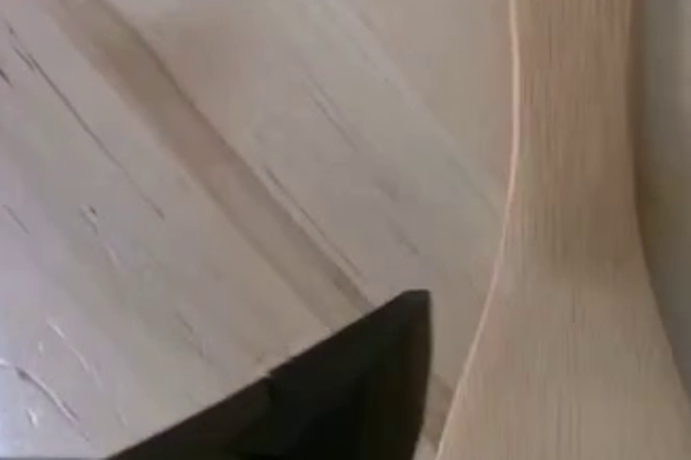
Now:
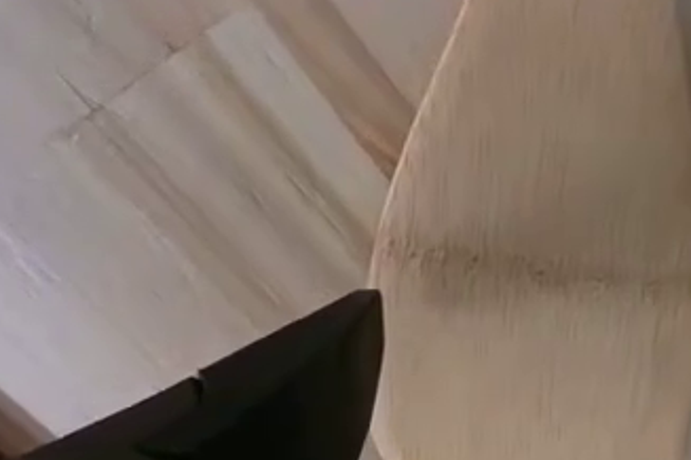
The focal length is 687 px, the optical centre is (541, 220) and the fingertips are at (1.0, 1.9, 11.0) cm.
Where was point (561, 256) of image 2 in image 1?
out of view
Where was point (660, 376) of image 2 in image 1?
out of view
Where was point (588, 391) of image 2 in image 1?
out of view
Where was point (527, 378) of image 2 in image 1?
out of view
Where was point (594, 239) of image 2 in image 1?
out of view
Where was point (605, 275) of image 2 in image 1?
out of view
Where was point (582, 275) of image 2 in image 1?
out of view
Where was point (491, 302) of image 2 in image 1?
out of view
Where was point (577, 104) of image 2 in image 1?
[580, 387]
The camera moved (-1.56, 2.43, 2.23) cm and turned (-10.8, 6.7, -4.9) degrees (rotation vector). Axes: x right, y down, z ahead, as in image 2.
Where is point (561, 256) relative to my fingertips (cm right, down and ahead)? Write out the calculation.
Match in image 1: out of view, so can't triangulate
Estimated depth: about 11.5 cm
Right of the camera = (x - centre x) * depth / focal length = (561 - 541) * 11.5 / 687 = 0.3 cm
Down from the camera = (y - centre y) * depth / focal length = (256 - 220) * 11.5 / 687 = 0.6 cm
Offset = (right, down, depth) - fingertips = (0.3, 0.6, 11.5) - (1.0, 1.9, 11.0) = (-0.7, -1.3, 0.5) cm
Between the fingers? maybe
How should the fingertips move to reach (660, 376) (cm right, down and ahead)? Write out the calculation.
Match in image 1: out of view, so can't triangulate
Estimated depth: about 12.5 cm
Right of the camera = (x - centre x) * depth / focal length = (660 - 541) * 12.5 / 687 = 2.2 cm
Down from the camera = (y - centre y) * depth / focal length = (376 - 220) * 12.5 / 687 = 2.8 cm
Offset = (right, down, depth) - fingertips = (2.2, 2.8, 12.5) - (1.0, 1.9, 11.0) = (1.2, 0.9, 1.5) cm
Between the fingers? maybe
